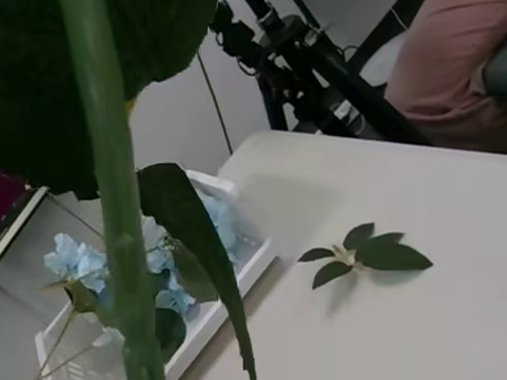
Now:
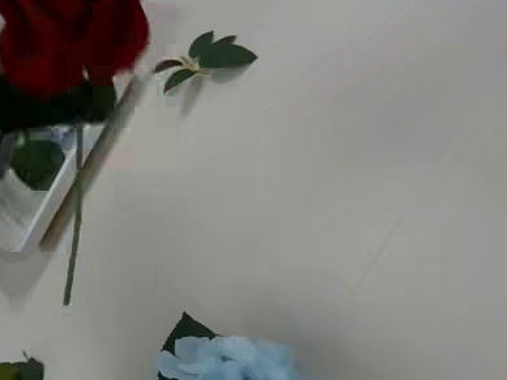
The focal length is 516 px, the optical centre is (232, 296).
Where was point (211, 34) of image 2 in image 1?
[371, 226]
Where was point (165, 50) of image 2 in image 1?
[315, 237]
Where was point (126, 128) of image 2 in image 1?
[259, 313]
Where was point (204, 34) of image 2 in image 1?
[363, 225]
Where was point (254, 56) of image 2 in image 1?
[428, 263]
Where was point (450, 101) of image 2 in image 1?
out of view
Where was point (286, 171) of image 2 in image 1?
out of view
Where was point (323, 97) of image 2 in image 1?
out of view
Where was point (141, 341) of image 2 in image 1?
out of view
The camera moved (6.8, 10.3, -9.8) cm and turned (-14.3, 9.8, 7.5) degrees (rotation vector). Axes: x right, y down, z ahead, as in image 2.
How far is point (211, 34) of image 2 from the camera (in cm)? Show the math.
In image 1: (371, 226)
Lens distortion: small
Without the rotation = (371, 226) rotated by (14.3, -9.8, -7.5) degrees = (267, 79)
Parallax in x = 267 - 211 = 56 px
Pixels from centre = 267 - 232 = 35 px
Depth = (focal length * move right - pixels from centre * move ahead) / parallax = (516 * 6.8 - 35 * (-9.8)) / 56 = (3508.8 - (-343)) / 56 = 3851.8 / 56 = 68.8 cm
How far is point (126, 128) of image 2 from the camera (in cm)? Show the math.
In image 1: (259, 313)
Lens distortion: small
Without the rotation = (259, 313) rotated by (14.3, -9.8, -7.5) degrees = (163, 184)
Parallax in y = 184 - 128 = 56 px
Pixels from centre = 184 - 296 = -112 px
Depth = (focal length * move down - pixels from centre * move ahead) / parallax = (516 * 10.3 - (-112) * (-9.8)) / 56 = (5314.8 - 1097.6) / 56 = 4217.2 / 56 = 75.3 cm
